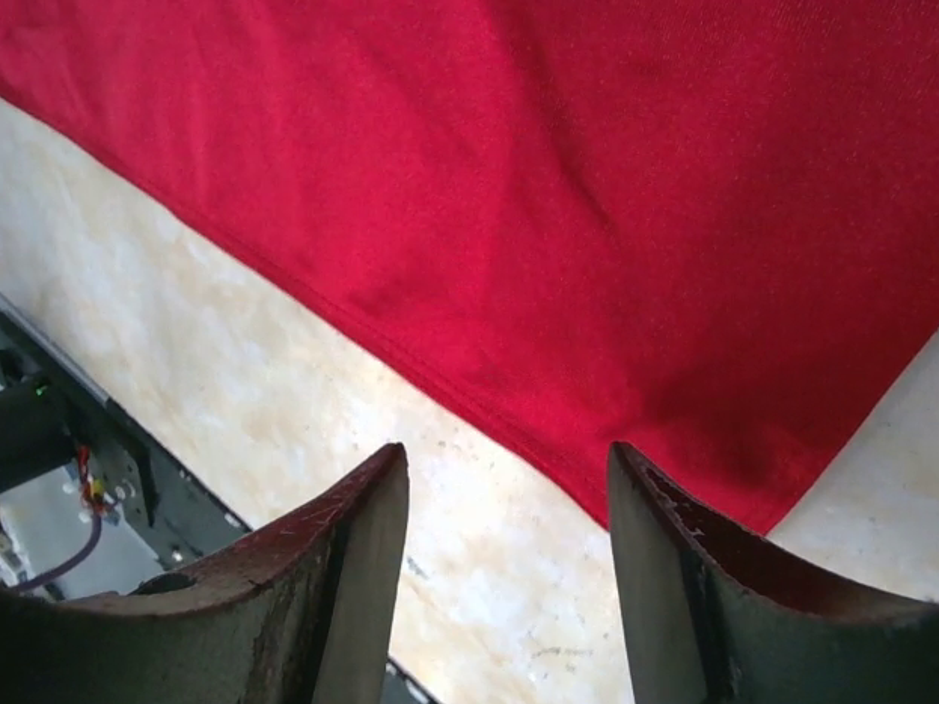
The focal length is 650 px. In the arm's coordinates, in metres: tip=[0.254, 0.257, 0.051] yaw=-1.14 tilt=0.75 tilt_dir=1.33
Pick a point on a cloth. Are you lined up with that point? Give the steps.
Cloth: pixel (645, 211)
Going straight down, the gripper lands at: (588, 396)
Offset right in the picture ≈ 0.013 m
Offset up in the picture ≈ 0.051 m
Picture right, in the arm's axes = (cos(yaw), sin(yaw)) = (cos(-1.14), sin(-1.14)) = (0.418, -0.909)
Picture up, in the arm's axes = (-sin(yaw), cos(yaw)) = (0.909, 0.418)
Move = offset right × picture right + offset up × picture up = 0.013 × (0.418, -0.909) + 0.051 × (0.909, 0.418) = (0.052, 0.010) m
New position = tip + move = (0.254, 0.257) + (0.052, 0.010) = (0.306, 0.267) m
Distance to move = √(0.052² + 0.010²) = 0.053 m
Lined up (within 0.02 m)? 0.053 ≥ 0.02, so no
